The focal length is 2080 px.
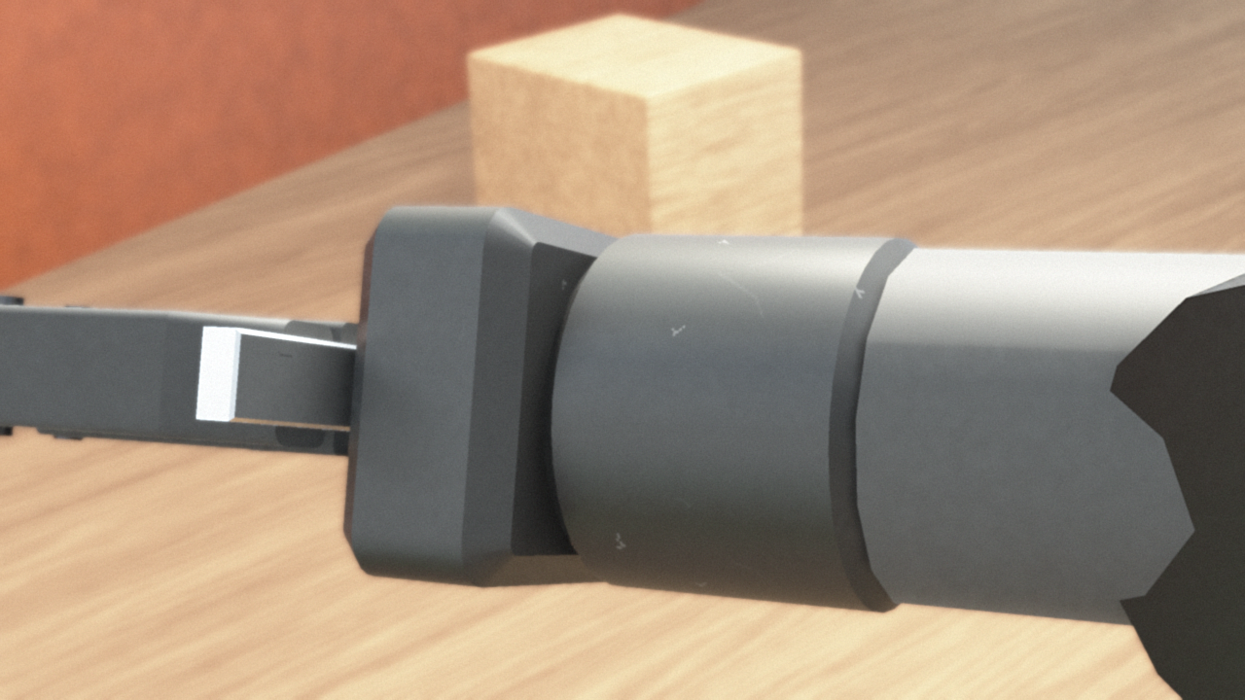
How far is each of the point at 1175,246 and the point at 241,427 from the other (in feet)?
11.060

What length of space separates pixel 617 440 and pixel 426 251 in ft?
0.118

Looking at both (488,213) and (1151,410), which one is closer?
(1151,410)

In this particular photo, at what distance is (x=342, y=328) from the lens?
294 millimetres

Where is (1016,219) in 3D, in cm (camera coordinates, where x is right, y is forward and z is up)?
(69.3, 366.2, 23.0)

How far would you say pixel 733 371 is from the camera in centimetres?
26.5

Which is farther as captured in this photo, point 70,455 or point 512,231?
point 70,455

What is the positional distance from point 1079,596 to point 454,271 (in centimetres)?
9.0

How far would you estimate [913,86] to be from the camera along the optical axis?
4507 millimetres

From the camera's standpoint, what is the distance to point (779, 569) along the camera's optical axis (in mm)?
270

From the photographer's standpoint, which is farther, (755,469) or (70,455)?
(70,455)

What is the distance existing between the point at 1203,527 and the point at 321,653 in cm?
218.1

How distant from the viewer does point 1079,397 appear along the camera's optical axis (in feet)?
0.810

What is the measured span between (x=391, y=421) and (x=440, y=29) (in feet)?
13.829

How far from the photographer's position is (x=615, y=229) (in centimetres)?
317.6

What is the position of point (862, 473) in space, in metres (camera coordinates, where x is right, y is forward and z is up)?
(0.030, 0.259, -0.015)

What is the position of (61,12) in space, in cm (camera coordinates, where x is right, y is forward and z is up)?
(-94.9, 352.7, 57.2)

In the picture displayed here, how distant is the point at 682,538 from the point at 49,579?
2398 millimetres

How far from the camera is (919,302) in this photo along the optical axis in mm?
262

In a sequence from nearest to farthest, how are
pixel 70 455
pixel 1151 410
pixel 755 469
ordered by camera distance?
pixel 1151 410 → pixel 755 469 → pixel 70 455

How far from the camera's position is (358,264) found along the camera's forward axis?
11.724 ft

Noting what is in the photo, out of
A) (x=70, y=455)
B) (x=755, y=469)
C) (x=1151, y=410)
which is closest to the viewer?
(x=1151, y=410)

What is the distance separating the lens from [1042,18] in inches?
197.95
